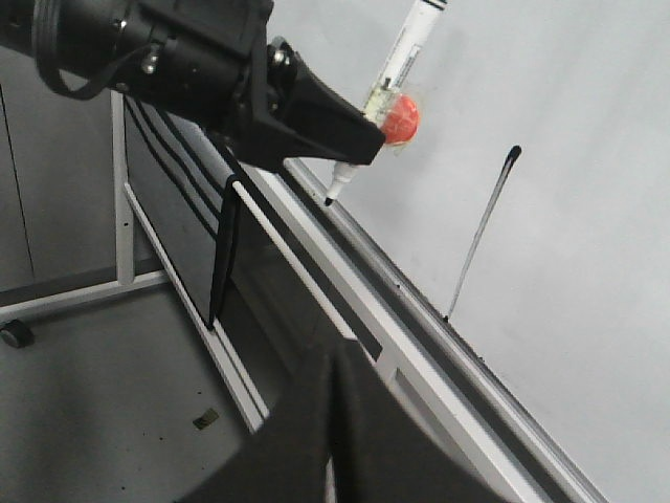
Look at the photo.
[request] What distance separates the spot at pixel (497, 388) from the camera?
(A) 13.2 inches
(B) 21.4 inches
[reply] (A) 13.2 inches
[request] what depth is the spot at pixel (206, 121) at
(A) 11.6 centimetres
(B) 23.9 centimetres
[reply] (B) 23.9 centimetres
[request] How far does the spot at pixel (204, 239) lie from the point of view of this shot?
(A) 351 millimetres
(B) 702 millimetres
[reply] (B) 702 millimetres
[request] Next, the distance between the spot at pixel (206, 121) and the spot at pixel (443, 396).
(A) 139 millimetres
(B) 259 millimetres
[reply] (B) 259 millimetres
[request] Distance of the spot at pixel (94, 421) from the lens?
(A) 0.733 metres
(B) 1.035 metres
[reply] (B) 1.035 metres
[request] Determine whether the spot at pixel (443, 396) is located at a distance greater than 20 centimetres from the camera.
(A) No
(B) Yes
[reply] (B) Yes
